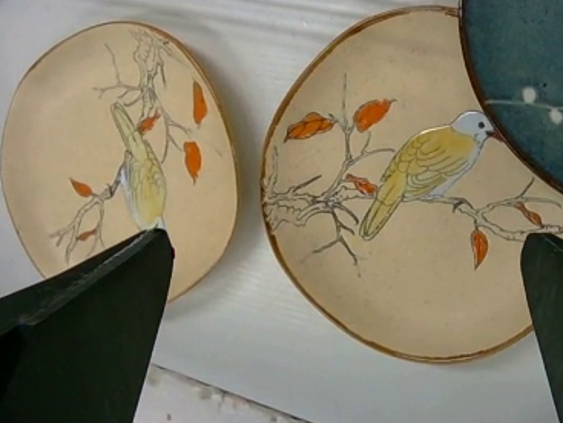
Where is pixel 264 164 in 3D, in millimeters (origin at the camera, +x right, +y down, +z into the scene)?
(-10, -30, 378)

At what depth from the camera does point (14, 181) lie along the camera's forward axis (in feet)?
1.551

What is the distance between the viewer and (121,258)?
0.415ft

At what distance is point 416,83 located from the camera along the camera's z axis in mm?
344

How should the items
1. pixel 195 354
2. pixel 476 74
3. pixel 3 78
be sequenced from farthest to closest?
pixel 3 78 → pixel 195 354 → pixel 476 74

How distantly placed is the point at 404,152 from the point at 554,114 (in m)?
0.093

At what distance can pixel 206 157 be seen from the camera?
0.411 metres

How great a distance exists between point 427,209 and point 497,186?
43 mm

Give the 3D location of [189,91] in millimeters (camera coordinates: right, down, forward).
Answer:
(-61, -81, 406)

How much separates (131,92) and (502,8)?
0.857 ft

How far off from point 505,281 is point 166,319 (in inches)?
9.57

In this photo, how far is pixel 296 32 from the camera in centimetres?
38.2

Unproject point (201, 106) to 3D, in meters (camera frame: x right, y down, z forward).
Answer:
(-0.052, -0.070, 0.403)

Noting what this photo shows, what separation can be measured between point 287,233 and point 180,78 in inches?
5.04

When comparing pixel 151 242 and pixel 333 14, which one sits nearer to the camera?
pixel 151 242

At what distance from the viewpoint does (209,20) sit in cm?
40.8

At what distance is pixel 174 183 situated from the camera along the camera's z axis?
0.428 metres

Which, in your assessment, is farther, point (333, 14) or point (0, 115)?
point (0, 115)

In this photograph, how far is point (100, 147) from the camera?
1.479ft

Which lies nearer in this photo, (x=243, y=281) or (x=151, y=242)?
(x=151, y=242)

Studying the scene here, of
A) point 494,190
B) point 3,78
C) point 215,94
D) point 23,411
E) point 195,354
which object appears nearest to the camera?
point 23,411

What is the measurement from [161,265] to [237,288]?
27.8 centimetres

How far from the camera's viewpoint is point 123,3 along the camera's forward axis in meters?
0.436
